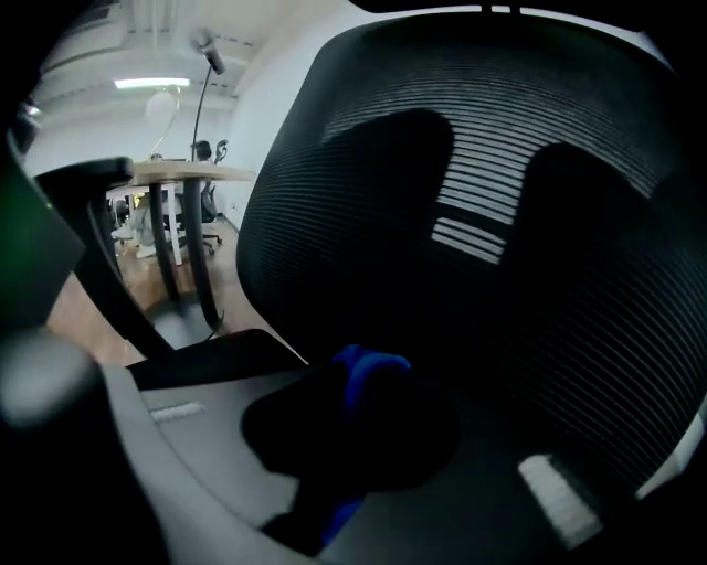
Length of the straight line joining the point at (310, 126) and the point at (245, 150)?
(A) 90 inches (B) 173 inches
A
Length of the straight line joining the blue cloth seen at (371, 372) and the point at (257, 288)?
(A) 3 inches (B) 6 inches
B
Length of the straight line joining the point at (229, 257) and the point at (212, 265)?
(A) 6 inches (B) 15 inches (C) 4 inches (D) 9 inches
D
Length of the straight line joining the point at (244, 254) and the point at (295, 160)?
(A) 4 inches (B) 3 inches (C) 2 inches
A
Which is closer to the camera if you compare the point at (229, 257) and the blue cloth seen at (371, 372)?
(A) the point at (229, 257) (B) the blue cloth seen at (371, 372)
B
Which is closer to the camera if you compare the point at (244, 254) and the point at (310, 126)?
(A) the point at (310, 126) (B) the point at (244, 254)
A
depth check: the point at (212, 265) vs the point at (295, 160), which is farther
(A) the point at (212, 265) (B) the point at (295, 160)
A
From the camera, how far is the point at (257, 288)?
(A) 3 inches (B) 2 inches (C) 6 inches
C
